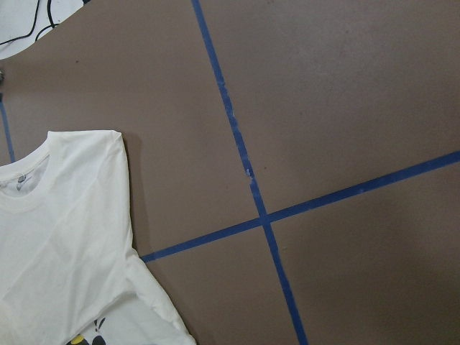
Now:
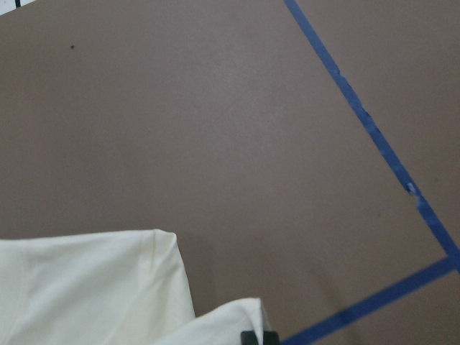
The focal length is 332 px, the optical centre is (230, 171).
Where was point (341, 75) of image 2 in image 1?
[225, 87]
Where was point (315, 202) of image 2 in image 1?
[195, 175]
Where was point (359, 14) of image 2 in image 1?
[246, 34]
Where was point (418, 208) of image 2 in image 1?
[250, 185]
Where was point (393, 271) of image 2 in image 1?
[227, 221]
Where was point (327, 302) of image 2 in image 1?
[191, 232]
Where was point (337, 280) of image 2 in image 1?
[198, 221]
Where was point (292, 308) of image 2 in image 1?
[174, 233]
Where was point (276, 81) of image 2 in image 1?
[185, 90]
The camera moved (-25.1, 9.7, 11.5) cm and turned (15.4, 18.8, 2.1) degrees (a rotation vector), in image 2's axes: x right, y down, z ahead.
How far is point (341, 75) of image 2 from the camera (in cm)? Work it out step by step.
Match in image 1: (225, 87)
Lens distortion: small
Corrected for the turn = (225, 87) rotated by (-15.4, -18.8, -2.1) degrees = (111, 179)
Disparity in x = 111 − 341 = -230 px
Pixels from centre = 111 − 230 = -119 px
Depth = (focal length × move right − pixels from centre × move ahead) ÷ disparity = (332 × (-25.1) − (-119) × 11.5) ÷ (-230) = (-8333.2 − (-1368.5)) ÷ (-230) = -6964.7 ÷ (-230) = 30.3 cm
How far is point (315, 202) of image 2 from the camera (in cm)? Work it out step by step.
Match in image 1: (195, 175)
Lens distortion: small
Corrected for the turn = (195, 175) rotated by (-15.4, -18.8, -2.1) degrees = (73, 276)
Disparity in x = 73 − 315 = -242 px
Pixels from centre = 73 − 230 = -157 px
Depth = (focal length × move right − pixels from centre × move ahead) ÷ disparity = (332 × (-25.1) − (-157) × 11.5) ÷ (-242) = (-8333.2 − (-1805.5)) ÷ (-242) = -6527.7 ÷ (-242) = 27.0 cm
